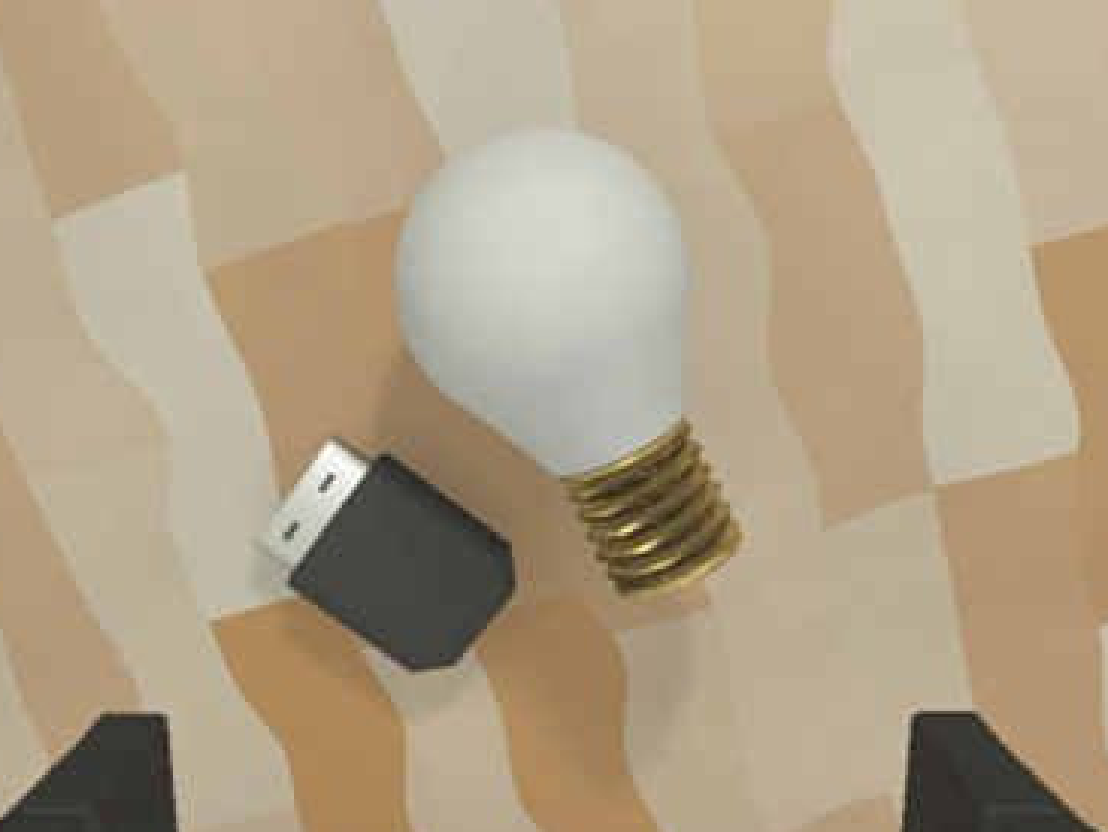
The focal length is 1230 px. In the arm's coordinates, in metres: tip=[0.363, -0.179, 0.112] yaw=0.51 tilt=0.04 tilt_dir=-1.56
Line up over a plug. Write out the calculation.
Plug: at (389, 558)
Spot straight below the gripper: (547, 541)
Error right in the image: about -0.031 m
Error up in the image: about 0.000 m
Image right, in the arm's axes = (cos(yaw), sin(yaw)) = (cos(0.51), sin(0.51)) = (0.873, 0.488)
Image up, in the arm's axes = (-sin(yaw), cos(yaw)) = (-0.488, 0.873)
Move = error right * image right + error up * image up = -0.031 * (0.873, 0.488) + 0.000 * (-0.488, 0.873) = (-0.027, -0.015) m
New position = tip + move = (0.363, -0.179) + (-0.027, -0.015) = (0.336, -0.194) m
Distance to move = sqrt((-0.027)^2 + (-0.015)^2) = 0.031 m
Lined up already (within 0.02 m)? 0.031 >= 0.02, so no
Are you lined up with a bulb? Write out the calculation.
Bulb: at (570, 337)
Spot straight below the gripper: (547, 541)
Error right in the image: about 0.004 m
Error up in the image: about 0.048 m
Image right, in the arm's axes = (cos(yaw), sin(yaw)) = (cos(0.51), sin(0.51)) = (0.873, 0.488)
Image up, in the arm's axes = (-sin(yaw), cos(yaw)) = (-0.488, 0.873)
Move = error right * image right + error up * image up = 0.004 * (0.873, 0.488) + 0.048 * (-0.488, 0.873) = (-0.020, 0.044) m
New position = tip + move = (0.363, -0.179) + (-0.020, 0.044) = (0.343, -0.135) m
Distance to move = sqrt((-0.020)^2 + 0.044^2) = 0.048 m
Lined up (within 0.02 m)? 0.048 >= 0.02, so no
